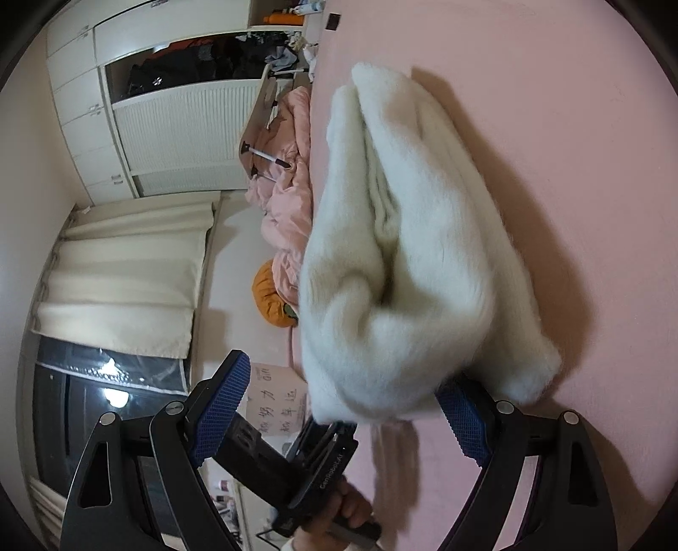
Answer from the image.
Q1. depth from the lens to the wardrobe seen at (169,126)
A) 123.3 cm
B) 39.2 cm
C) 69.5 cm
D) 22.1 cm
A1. A

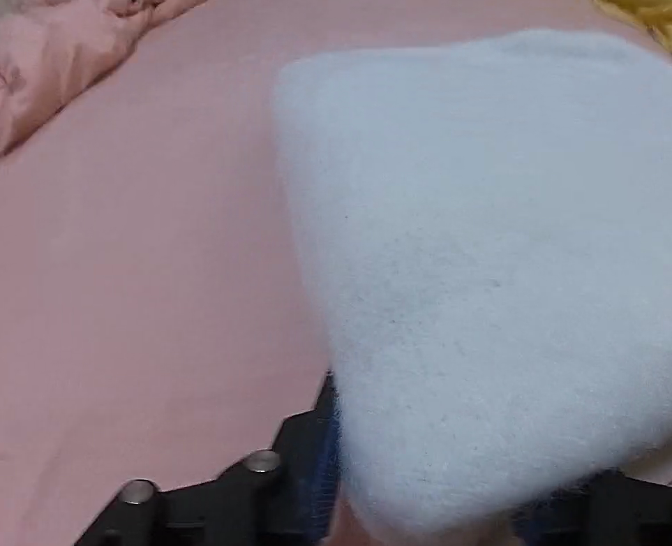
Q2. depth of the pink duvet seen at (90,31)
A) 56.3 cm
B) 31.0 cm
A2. A

